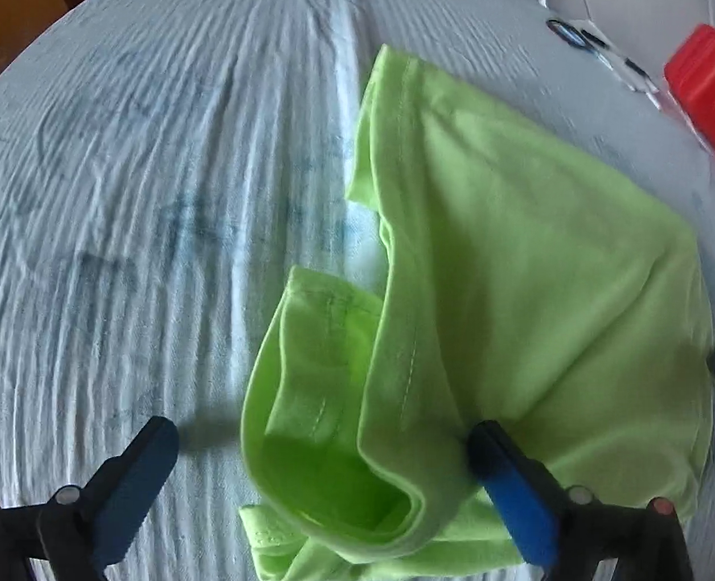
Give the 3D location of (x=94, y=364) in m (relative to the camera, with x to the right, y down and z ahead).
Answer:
(-0.099, 0.027, 0.101)

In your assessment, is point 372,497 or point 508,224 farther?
point 508,224

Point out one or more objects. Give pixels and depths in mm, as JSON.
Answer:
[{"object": "green shirt", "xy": [520, 289], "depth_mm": 132}, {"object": "bed sheet", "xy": [93, 219], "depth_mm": 120}]

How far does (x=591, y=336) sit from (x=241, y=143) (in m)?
0.181

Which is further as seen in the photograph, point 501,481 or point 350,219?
point 350,219

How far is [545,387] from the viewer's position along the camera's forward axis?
0.119 metres

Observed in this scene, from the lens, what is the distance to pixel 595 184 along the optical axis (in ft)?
0.550

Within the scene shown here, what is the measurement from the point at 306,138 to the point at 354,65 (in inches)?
2.90

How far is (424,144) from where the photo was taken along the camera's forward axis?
5.87 inches

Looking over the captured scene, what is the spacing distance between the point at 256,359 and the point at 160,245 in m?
0.061

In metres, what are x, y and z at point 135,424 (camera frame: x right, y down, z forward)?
(-0.078, 0.047, 0.099)

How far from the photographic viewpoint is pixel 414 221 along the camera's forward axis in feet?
0.435

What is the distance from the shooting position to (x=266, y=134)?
0.489 ft

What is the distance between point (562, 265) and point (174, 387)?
168 millimetres

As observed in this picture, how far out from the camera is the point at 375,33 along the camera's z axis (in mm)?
202

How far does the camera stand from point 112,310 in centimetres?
10.9

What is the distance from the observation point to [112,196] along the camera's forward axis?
126 millimetres

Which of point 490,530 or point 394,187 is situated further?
point 394,187
